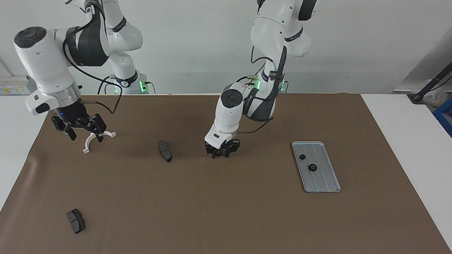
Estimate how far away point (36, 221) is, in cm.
84.8
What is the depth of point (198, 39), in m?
1.681
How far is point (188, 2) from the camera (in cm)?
147.3
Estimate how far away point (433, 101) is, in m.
2.278
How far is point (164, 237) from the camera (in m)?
0.826
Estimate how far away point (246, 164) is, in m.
1.009
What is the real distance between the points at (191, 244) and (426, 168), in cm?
103.6
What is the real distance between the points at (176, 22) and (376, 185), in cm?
142.3
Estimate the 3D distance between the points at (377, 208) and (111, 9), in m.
1.308
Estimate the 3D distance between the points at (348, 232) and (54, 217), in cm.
105.3
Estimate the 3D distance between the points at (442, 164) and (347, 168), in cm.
43.3
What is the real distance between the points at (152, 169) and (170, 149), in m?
0.120
